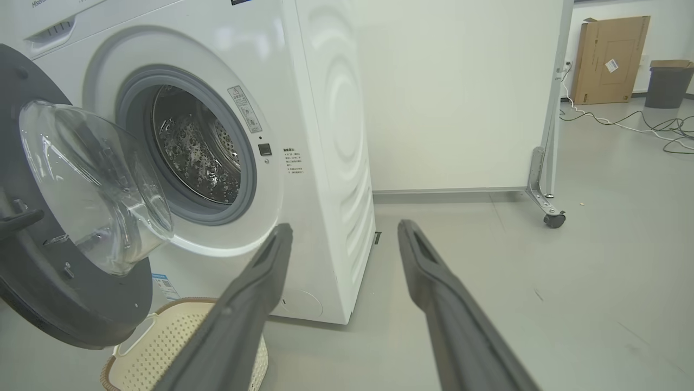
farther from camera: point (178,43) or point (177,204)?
point (177,204)
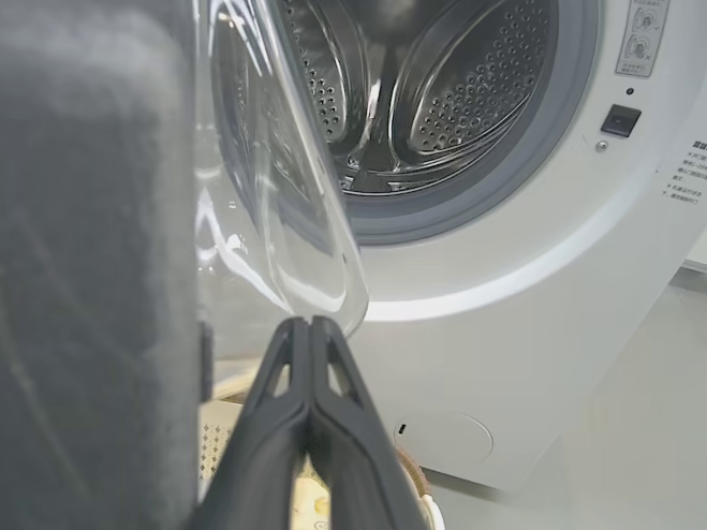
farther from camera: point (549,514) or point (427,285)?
point (549,514)
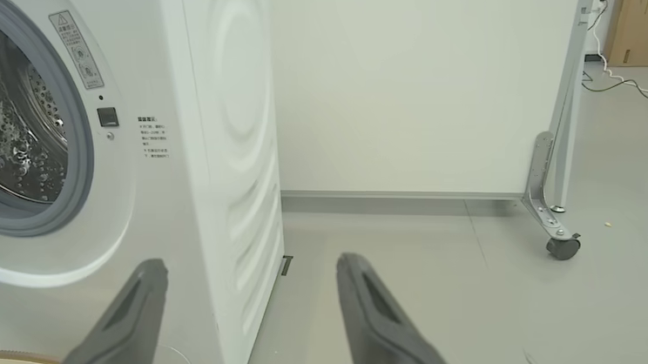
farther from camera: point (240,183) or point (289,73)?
point (289,73)
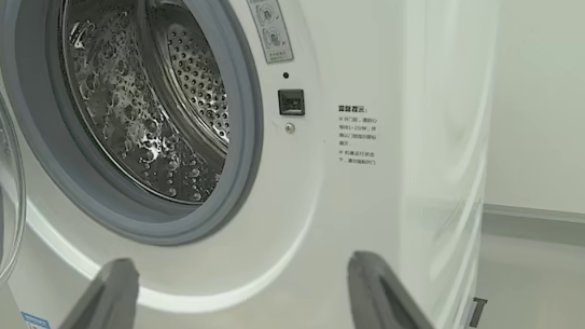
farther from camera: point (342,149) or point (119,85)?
point (119,85)
